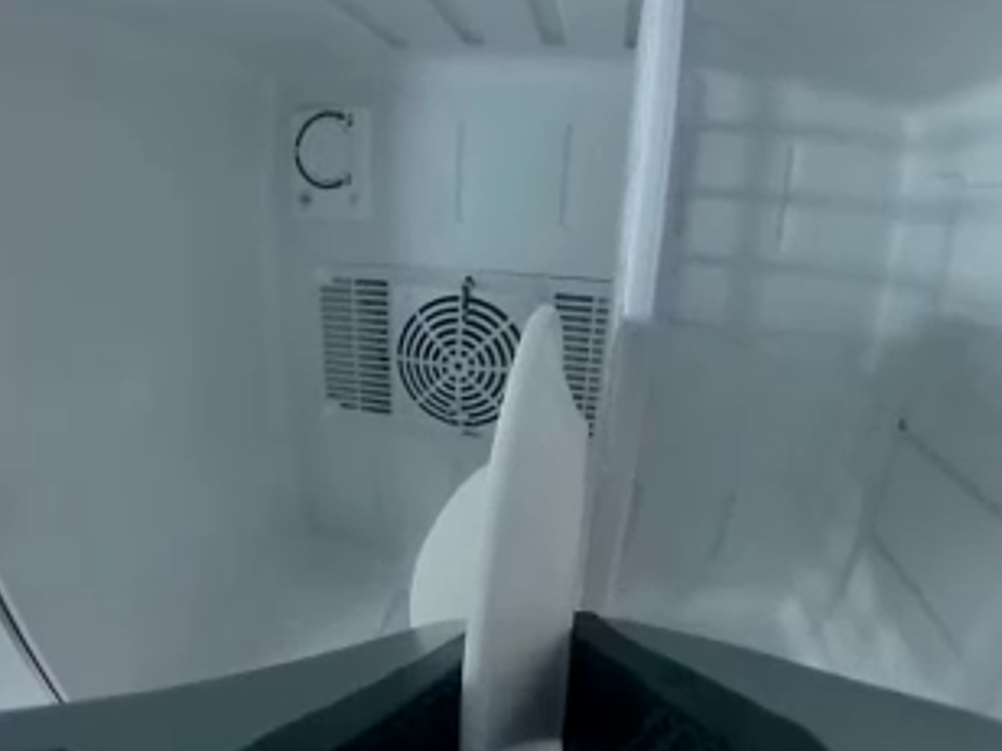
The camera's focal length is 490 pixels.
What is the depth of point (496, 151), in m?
0.251
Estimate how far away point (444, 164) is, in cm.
25.8
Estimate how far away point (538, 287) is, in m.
0.271
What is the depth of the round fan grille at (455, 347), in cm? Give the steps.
Actual span ≈ 8.2 cm
Opposite edges: (437, 419), (470, 293)
Apparent span = √((470 − 437)² + (419 − 293)²) = 130 px
Depth = focal length × actual span ÷ apparent span = 490 × 8.2 ÷ 130 = 30.9 cm
